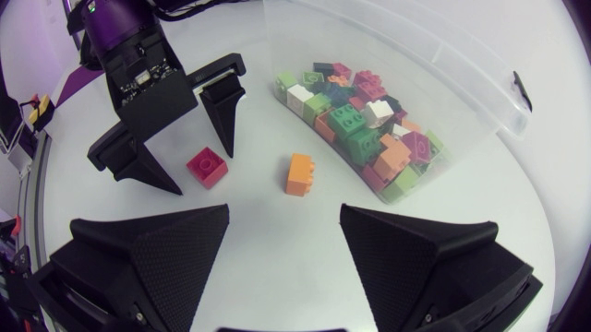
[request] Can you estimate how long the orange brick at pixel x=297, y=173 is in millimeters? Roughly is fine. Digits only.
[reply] 42
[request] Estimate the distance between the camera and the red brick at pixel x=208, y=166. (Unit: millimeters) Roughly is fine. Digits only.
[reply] 214
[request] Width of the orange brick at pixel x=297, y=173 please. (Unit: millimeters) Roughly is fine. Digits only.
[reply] 23
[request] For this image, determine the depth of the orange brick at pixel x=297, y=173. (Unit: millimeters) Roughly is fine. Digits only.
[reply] 197
